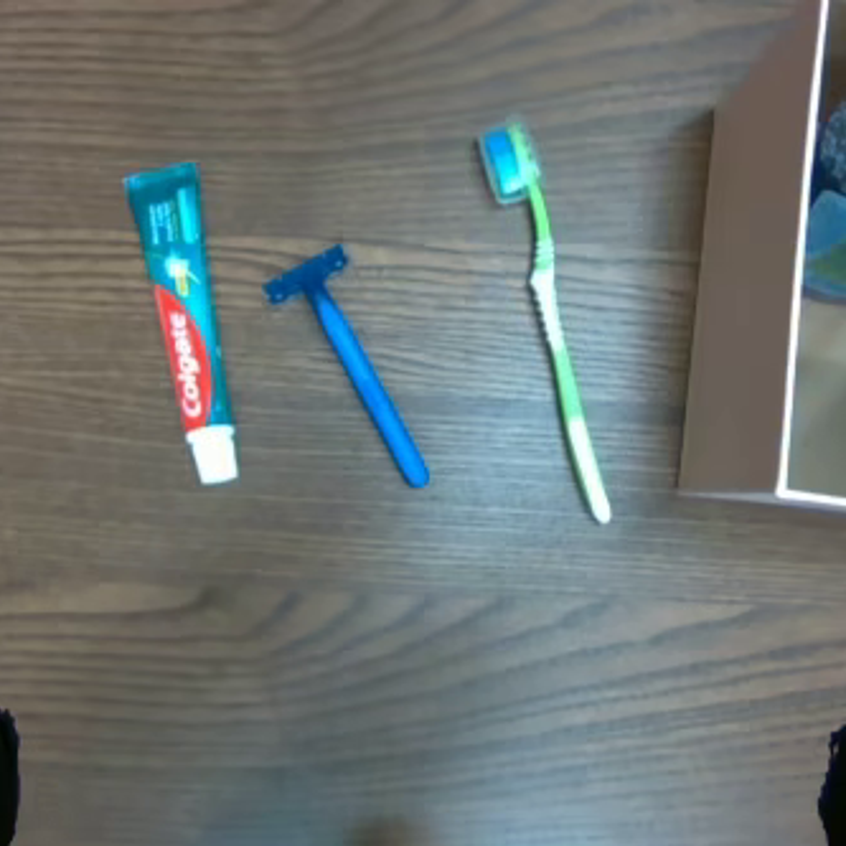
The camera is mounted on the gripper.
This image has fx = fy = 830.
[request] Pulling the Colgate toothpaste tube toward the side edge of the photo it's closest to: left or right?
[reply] left
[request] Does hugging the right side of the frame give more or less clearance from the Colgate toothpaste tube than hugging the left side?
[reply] more
